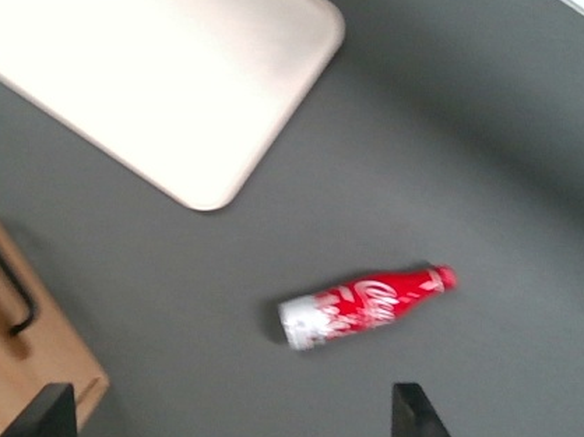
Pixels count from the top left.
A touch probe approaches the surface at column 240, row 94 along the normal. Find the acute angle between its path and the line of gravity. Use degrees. Roughly 0°.
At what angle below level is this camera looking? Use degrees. Roughly 82°.
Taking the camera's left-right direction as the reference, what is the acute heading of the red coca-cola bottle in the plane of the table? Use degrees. Roughly 16°.
